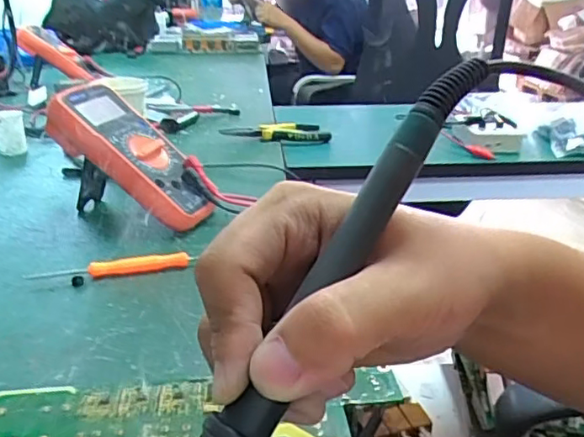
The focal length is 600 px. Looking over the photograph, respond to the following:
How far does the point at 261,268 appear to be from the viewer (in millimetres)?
191

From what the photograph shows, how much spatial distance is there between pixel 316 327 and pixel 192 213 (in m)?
0.402

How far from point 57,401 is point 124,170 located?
28.4cm

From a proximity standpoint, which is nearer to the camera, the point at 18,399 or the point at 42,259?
the point at 18,399

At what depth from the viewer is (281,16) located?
2.191 meters

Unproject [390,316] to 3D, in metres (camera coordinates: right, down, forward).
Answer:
(0.030, 0.029, 0.179)

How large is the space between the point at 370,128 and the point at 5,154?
1.705ft

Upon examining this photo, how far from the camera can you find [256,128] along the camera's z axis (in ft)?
2.762

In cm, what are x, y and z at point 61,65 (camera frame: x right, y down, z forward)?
(-45.8, -30.3, 118.2)

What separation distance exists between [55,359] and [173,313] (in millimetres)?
86

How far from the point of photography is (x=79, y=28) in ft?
5.675

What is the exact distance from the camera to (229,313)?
0.605ft

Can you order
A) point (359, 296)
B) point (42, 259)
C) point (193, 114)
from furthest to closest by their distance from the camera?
point (193, 114) → point (42, 259) → point (359, 296)

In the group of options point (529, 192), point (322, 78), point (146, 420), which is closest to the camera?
point (146, 420)

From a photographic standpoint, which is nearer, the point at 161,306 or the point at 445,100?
the point at 445,100

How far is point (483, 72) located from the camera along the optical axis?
0.212 meters

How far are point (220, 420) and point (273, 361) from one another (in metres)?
0.026

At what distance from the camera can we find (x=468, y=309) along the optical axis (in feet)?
0.677

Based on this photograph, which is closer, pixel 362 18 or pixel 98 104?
pixel 98 104

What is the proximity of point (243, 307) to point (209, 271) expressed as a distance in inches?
0.61

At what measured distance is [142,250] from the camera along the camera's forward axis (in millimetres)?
540

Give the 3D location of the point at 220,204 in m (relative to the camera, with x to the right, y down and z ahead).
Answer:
(-0.070, -0.013, 0.578)

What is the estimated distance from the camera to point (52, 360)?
0.381m
